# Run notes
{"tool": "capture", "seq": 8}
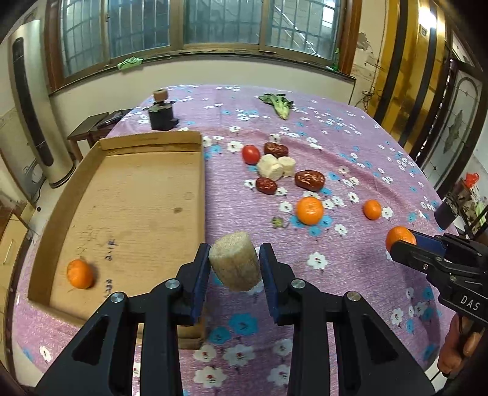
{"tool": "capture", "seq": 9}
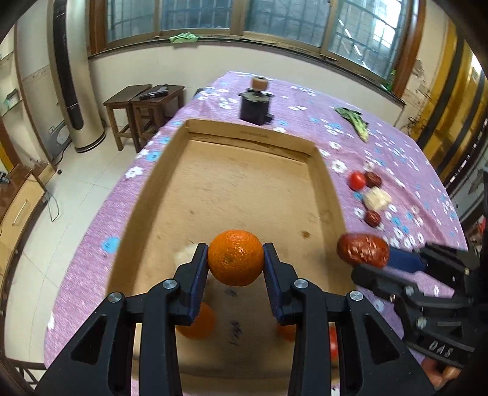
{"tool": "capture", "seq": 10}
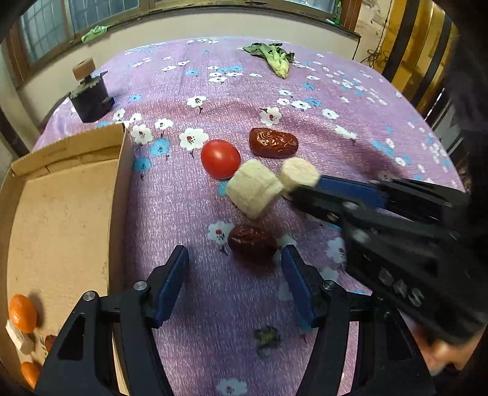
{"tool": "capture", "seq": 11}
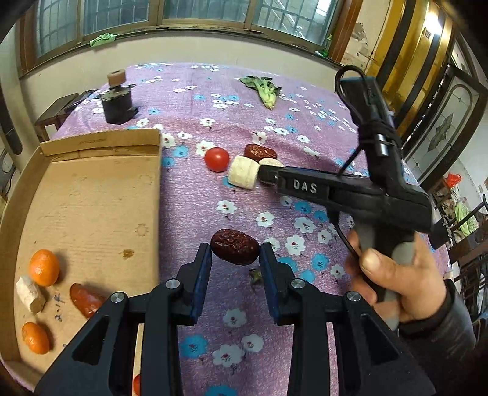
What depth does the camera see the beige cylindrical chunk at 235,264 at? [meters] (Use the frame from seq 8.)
Around 0.11 m

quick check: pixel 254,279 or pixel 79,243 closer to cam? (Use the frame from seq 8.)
Pixel 254,279

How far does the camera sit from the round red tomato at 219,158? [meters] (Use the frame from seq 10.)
Around 0.14 m

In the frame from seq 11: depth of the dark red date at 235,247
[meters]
Around 0.12 m

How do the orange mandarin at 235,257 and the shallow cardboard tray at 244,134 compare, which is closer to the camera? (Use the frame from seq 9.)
The orange mandarin

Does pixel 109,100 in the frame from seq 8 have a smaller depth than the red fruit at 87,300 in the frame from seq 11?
Nope

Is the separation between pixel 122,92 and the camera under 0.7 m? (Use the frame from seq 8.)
Nope

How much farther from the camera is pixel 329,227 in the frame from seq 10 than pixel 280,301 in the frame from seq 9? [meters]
0.06 m

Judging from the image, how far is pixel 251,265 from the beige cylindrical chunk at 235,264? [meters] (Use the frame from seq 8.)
Around 0.01 m

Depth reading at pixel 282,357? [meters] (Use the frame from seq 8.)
Around 0.12 m

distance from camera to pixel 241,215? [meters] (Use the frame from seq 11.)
Around 0.20 m

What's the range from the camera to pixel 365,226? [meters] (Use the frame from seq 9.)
Around 0.22 m

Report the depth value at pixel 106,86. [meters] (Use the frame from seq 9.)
Around 1.22 m

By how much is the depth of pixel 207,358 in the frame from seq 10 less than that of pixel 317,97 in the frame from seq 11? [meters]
0.42 m

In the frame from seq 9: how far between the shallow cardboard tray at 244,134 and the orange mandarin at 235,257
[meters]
Around 0.21 m

